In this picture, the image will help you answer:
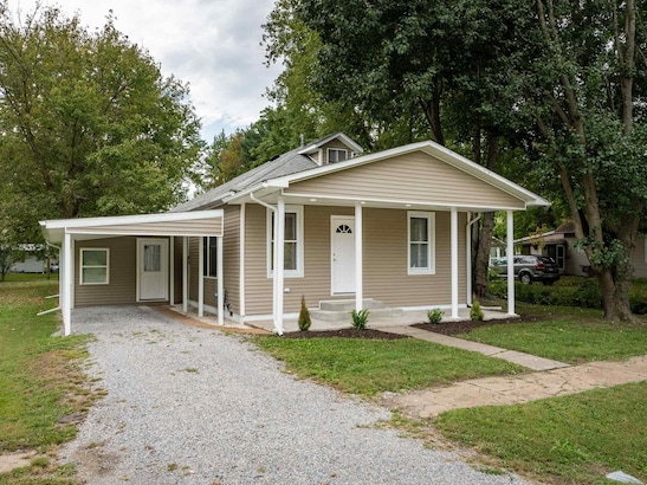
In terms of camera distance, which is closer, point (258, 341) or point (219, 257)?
point (258, 341)

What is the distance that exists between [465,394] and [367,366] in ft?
4.94

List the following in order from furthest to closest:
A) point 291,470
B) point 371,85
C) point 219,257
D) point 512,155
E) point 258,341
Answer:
1. point 512,155
2. point 371,85
3. point 219,257
4. point 258,341
5. point 291,470

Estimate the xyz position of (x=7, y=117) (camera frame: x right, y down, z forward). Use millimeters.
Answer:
(-11607, -4585, 17574)

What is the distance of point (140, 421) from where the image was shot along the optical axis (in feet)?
14.8

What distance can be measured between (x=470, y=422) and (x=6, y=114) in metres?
19.6

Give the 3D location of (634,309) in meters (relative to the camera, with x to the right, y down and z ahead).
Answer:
(8.76, 1.89, 14.13)

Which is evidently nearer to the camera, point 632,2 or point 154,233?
point 154,233

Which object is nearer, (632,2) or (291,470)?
(291,470)

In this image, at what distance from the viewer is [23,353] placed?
25.1ft

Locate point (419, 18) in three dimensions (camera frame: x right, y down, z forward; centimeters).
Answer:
(247, -580, 1278)

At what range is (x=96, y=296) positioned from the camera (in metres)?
14.9

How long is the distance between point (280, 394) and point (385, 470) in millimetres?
2131

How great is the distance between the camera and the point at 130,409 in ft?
15.9

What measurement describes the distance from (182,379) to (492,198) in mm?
8734

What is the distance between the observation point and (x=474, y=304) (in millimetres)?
11479

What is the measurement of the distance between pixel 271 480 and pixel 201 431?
1175 mm

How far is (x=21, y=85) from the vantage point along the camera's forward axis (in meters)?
18.1

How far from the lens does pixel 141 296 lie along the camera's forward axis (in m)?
15.5

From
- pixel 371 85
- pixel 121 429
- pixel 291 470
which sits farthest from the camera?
pixel 371 85

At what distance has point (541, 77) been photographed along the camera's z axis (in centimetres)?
1153

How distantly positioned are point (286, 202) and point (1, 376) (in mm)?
6347

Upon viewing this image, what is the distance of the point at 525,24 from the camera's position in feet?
39.9
